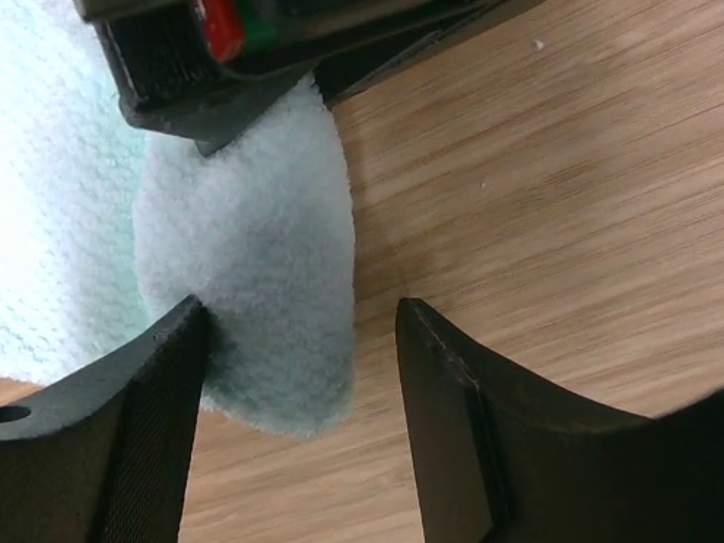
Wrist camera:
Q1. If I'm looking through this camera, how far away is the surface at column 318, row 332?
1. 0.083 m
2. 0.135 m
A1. 2.

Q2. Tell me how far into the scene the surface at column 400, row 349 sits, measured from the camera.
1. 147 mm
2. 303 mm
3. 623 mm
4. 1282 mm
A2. 1.

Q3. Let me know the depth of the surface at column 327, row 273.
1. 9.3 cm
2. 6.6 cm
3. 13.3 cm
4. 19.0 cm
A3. 3.

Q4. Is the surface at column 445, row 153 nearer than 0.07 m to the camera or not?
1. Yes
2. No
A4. 2.

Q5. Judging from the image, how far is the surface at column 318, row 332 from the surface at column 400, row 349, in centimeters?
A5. 2.4 cm

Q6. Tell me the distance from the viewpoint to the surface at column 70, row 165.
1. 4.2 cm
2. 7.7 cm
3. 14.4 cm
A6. 3.

